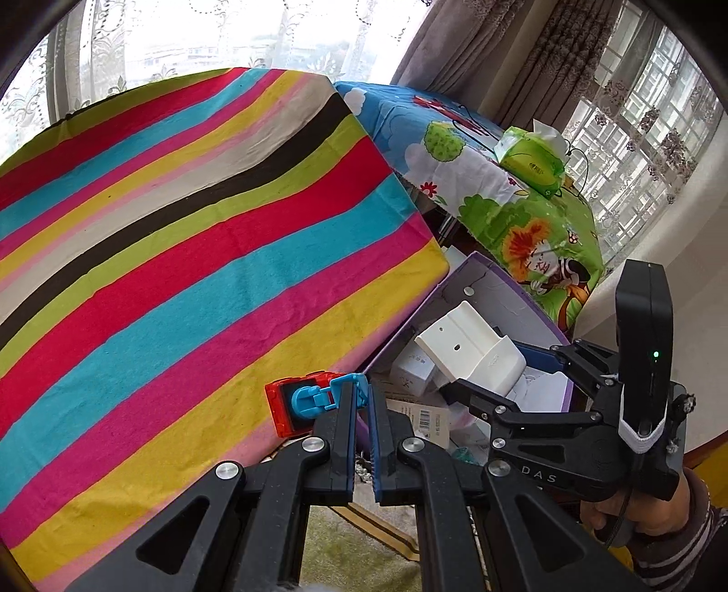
I want the one farther from the camera, the spot at pixel (295, 196) or the spot at pixel (379, 524). Use a full sentence.
Answer:
Of the spot at pixel (295, 196) and the spot at pixel (379, 524), the more remote from the camera is the spot at pixel (295, 196).
Find out if the spot at pixel (272, 259) is farther than 50 cm from the camera
Answer:
Nope
For the spot at pixel (145, 432) and the spot at pixel (139, 273), whose distance to the camera is larger? Use a full sentence.
Answer:
Comparing the spot at pixel (139, 273) and the spot at pixel (145, 432), the more distant object is the spot at pixel (139, 273).
Quick one: depth of the spot at pixel (316, 509)? Answer in cm. Use a full sentence.
Answer:
The spot at pixel (316, 509) is at a depth of 14.3 cm.
Please give distance of the spot at pixel (379, 524) from the spot at pixel (406, 543). Answer in cm. Use a full sentence.
Answer:
The straight-line distance between the spot at pixel (379, 524) and the spot at pixel (406, 543) is 2.2 cm.
Could you check if the spot at pixel (406, 543) is closer to the camera than 20 cm?
Answer:
Yep
